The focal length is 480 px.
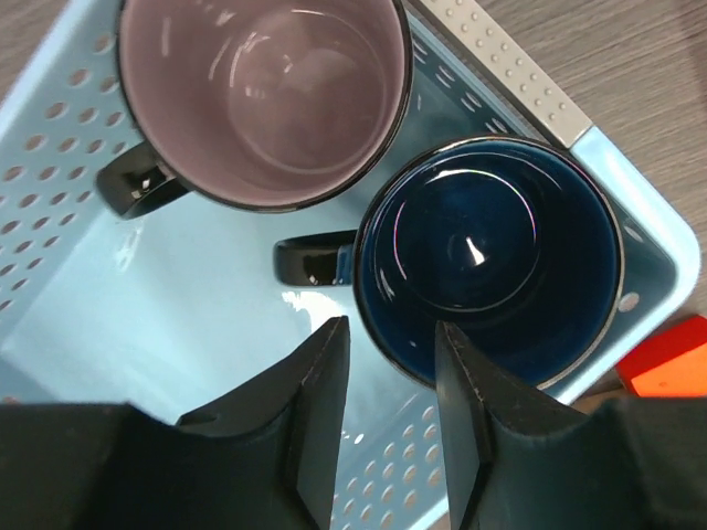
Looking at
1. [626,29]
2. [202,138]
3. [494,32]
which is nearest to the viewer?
[494,32]

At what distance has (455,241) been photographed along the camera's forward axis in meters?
0.21

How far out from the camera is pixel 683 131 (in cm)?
21.0

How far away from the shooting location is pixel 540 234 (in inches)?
7.71

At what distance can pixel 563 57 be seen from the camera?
210 millimetres

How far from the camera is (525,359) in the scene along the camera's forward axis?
0.551 feet

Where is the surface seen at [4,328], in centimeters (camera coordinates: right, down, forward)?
(-18.5, 3.4, 27.1)

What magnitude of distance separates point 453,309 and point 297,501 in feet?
0.48

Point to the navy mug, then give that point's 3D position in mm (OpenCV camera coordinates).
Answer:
(487, 260), at (60, -2, 208)

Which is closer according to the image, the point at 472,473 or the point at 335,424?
the point at 472,473

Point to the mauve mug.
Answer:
(261,88)

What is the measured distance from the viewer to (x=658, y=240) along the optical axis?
14.5 cm

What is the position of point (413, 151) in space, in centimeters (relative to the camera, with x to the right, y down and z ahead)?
(2.9, -5.4, 22.6)

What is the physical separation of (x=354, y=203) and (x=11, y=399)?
21.0cm

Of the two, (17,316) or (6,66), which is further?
(17,316)

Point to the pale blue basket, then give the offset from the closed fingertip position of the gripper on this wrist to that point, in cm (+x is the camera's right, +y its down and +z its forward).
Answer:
(40,320), offset (-18.2, 1.2, 12.8)

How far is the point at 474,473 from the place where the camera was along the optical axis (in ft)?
0.22

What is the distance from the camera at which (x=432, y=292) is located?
0.21m

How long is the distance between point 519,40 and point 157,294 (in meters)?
0.22

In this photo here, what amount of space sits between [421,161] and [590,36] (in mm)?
129
